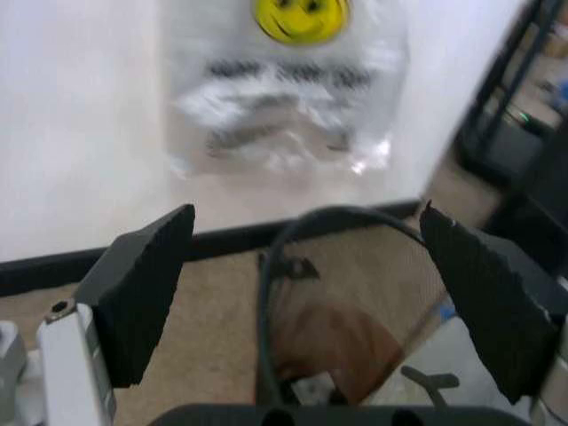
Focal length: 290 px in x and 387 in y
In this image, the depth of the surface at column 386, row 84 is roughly 40.1 centimetres.
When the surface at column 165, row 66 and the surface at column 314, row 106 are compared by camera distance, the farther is the surface at column 314, row 106.
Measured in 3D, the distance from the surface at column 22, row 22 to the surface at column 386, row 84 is 41.6 centimetres.
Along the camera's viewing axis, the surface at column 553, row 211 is 62.7 centimetres out.
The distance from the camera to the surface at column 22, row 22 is 28.0 centimetres.
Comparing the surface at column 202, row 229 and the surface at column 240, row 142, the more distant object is the surface at column 202, row 229.
